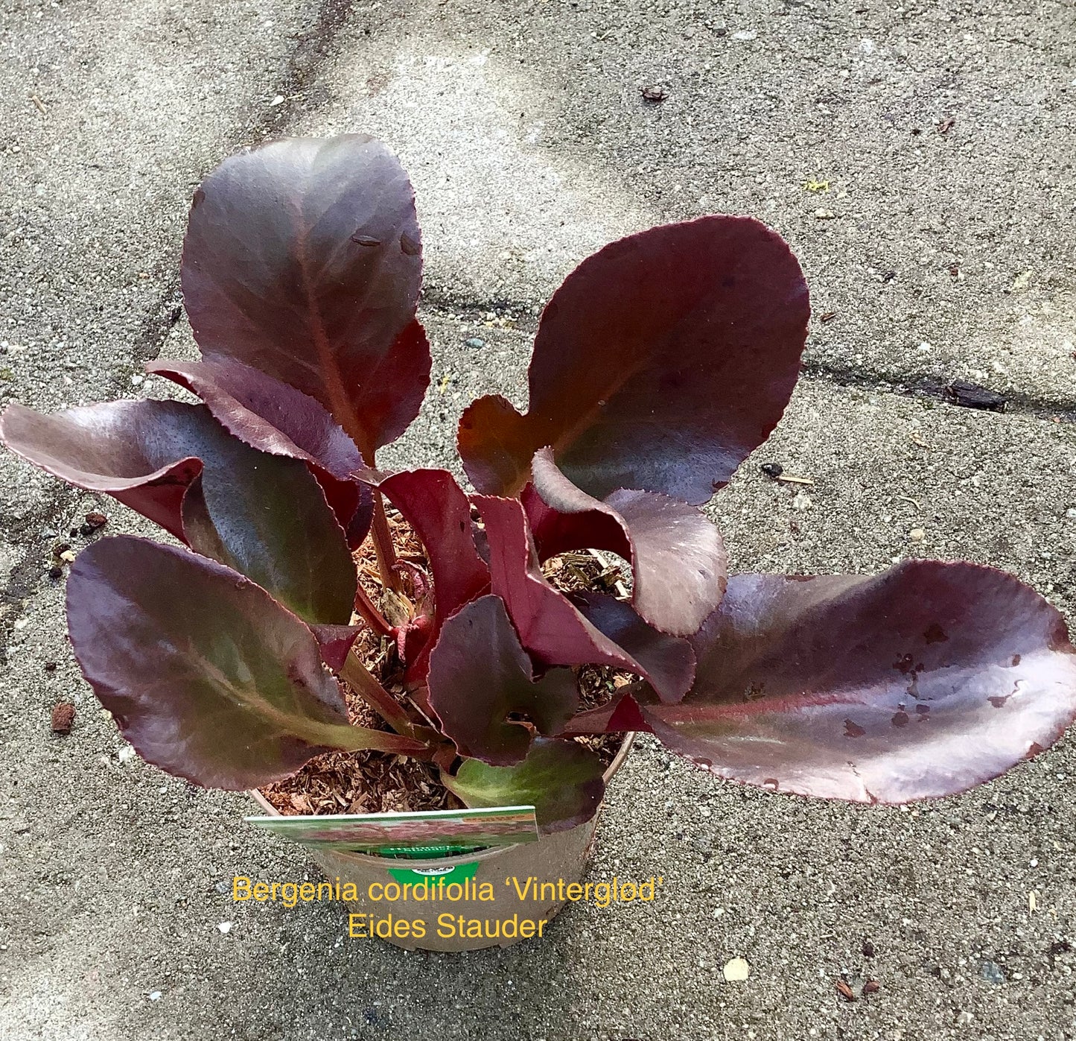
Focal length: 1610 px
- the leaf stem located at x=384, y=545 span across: 0.009 m
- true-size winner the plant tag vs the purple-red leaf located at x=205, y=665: The purple-red leaf
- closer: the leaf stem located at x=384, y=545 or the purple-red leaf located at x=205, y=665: The purple-red leaf
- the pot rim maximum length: 0.160 m
